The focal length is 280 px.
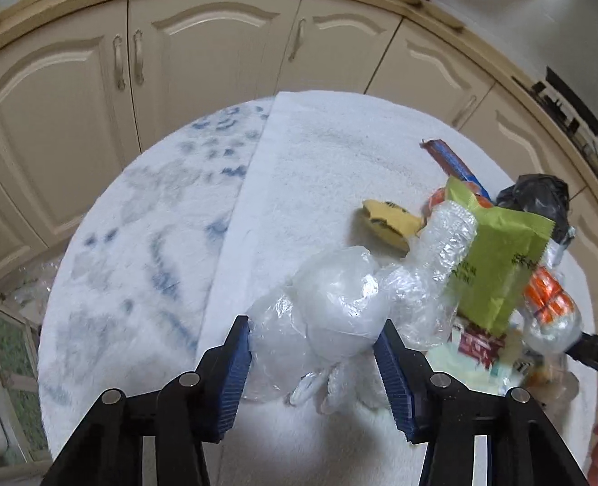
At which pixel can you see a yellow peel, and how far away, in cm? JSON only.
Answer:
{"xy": [387, 222], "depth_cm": 16.9}

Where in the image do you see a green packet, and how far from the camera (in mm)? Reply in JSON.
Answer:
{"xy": [497, 263], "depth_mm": 113}

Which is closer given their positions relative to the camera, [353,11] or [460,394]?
[460,394]

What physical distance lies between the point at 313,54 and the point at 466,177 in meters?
0.692

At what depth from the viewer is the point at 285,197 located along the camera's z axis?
0.194 meters

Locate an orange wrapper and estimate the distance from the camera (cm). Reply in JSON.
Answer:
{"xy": [548, 299], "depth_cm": 11.2}

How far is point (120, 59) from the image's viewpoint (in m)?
0.426

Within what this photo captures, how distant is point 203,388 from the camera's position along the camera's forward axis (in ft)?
0.234

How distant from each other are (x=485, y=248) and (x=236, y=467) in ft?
0.536

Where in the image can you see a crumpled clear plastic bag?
(335, 299)

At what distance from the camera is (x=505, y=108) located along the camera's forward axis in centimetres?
58.1

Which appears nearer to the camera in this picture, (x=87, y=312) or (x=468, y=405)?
(x=468, y=405)

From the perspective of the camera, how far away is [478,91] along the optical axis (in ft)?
2.056

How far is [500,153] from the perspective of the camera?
0.656m

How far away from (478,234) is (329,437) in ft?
0.423

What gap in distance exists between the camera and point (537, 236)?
0.095 meters

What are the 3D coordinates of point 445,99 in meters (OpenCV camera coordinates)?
(0.458, -0.464, 0.732)

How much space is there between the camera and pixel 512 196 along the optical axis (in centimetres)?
19.2

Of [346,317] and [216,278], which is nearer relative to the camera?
[346,317]

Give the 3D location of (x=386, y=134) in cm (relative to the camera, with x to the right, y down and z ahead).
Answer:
(8.9, -11.3, 26.8)

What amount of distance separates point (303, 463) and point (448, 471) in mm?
105
